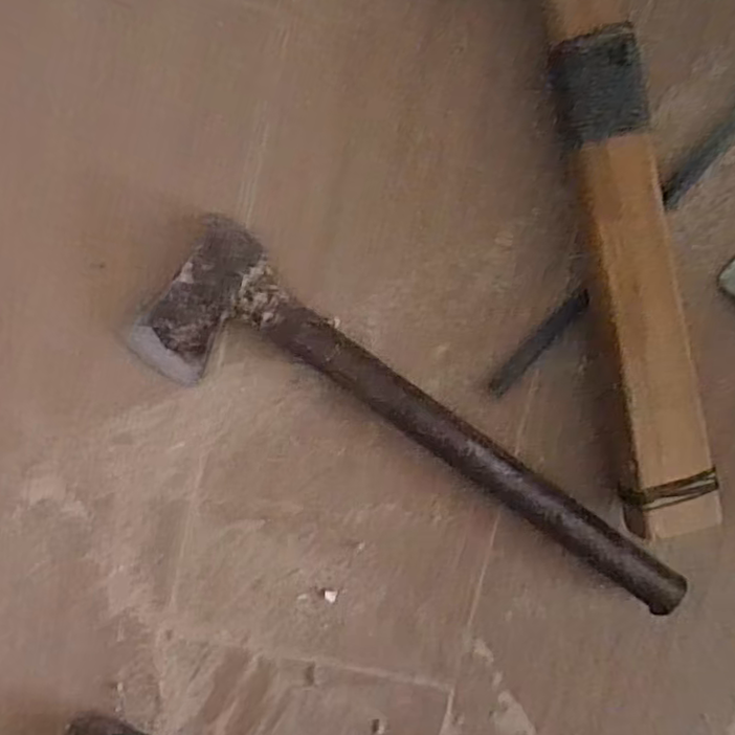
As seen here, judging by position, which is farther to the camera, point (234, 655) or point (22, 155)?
point (234, 655)

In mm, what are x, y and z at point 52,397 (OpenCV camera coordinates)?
(-147, 14, 341)

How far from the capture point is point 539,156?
317 mm

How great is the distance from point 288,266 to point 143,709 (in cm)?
23.4

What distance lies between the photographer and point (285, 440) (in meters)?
0.346

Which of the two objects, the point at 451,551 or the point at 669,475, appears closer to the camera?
the point at 669,475

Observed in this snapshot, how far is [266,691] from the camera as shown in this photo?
0.367m

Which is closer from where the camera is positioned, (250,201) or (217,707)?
(250,201)

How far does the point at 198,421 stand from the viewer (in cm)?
34.8

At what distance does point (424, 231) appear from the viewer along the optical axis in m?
0.330

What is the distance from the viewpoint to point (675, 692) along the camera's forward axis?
372mm

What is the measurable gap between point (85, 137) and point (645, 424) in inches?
10.95

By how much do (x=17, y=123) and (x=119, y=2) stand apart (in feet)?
0.228

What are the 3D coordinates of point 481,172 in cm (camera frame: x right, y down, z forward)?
(5.0, -8.6, 32.3)

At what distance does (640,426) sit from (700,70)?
15.7cm

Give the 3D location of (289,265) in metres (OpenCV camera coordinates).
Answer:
(-0.036, -0.047, 0.335)

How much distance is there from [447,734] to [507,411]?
170 mm

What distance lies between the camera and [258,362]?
13.55 inches

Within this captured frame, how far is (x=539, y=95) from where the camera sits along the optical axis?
312 mm

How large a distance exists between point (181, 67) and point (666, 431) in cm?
26.5

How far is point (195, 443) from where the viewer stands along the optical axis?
1.144ft
